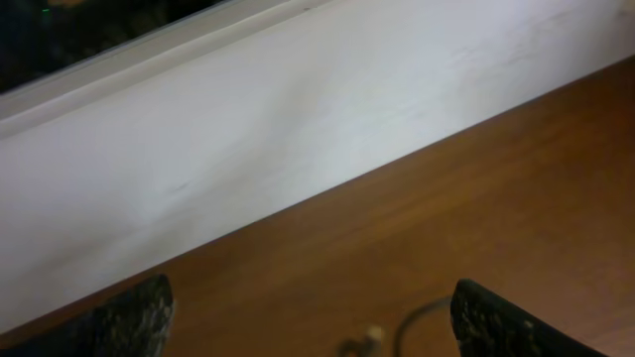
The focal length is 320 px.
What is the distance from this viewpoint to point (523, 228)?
541 mm

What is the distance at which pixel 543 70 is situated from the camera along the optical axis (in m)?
0.65

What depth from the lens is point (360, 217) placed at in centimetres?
62.6

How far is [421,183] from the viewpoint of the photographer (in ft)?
2.10

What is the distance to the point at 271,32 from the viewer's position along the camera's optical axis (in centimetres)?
41.2

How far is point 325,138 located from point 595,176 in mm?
485

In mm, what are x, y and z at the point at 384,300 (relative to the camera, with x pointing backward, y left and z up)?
(-522, -108, -198)

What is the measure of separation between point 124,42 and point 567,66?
2.668ft

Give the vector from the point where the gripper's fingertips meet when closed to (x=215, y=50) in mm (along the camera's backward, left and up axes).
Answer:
(-311, 129, 197)

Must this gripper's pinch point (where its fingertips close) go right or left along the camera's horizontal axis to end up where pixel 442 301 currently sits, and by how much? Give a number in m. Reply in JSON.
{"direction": "right", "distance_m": 0.195}

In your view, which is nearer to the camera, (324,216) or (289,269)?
(289,269)

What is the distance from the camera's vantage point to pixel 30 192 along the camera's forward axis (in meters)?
0.46

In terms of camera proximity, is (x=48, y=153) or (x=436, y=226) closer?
(x=48, y=153)

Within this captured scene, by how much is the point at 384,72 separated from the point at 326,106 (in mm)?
107

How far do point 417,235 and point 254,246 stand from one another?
31.2cm

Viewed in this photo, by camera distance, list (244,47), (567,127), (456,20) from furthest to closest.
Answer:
(567,127) → (456,20) → (244,47)

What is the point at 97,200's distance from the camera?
19.85 inches

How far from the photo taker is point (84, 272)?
0.61 meters

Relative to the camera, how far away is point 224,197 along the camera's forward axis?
0.60m

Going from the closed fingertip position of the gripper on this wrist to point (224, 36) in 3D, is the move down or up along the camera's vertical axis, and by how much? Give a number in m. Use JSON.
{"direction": "up", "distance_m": 0.214}

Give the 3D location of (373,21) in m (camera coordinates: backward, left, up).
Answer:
(-0.449, -0.077, 0.221)

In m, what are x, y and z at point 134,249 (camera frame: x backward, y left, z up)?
(-0.611, 0.351, -0.134)

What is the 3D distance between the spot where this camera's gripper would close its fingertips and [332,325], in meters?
0.47

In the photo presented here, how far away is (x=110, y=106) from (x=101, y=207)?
0.19 meters

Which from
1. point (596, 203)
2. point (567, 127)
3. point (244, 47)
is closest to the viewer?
point (244, 47)

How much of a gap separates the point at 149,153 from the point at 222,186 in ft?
0.45

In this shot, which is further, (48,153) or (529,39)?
(529,39)
